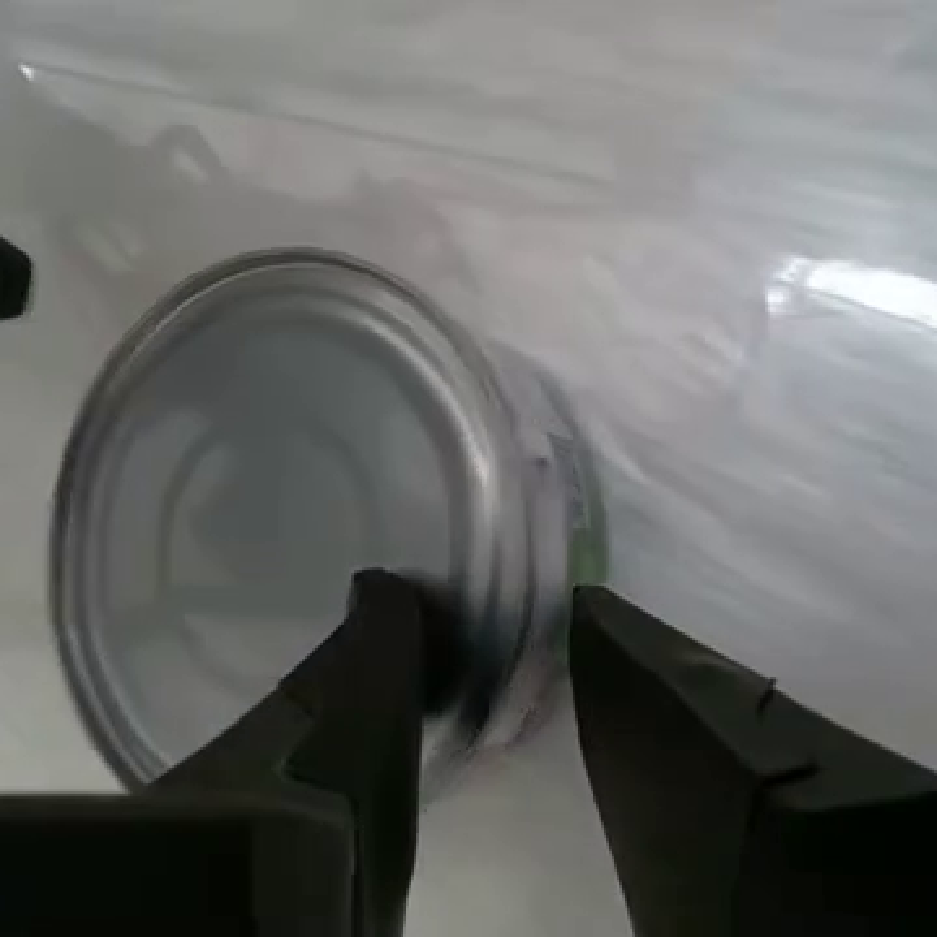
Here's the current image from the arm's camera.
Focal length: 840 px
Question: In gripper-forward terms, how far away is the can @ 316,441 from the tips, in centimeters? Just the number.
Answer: 1.3

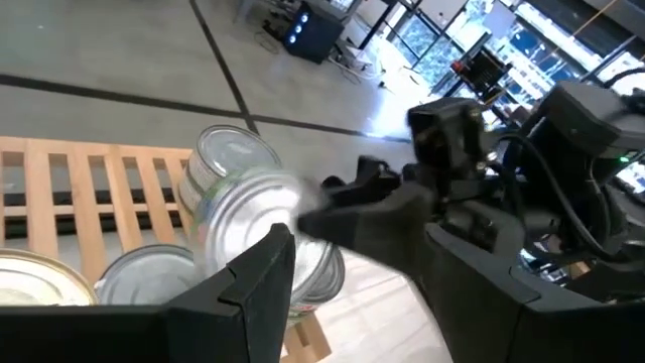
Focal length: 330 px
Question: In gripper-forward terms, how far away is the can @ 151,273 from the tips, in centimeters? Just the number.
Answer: 10.6

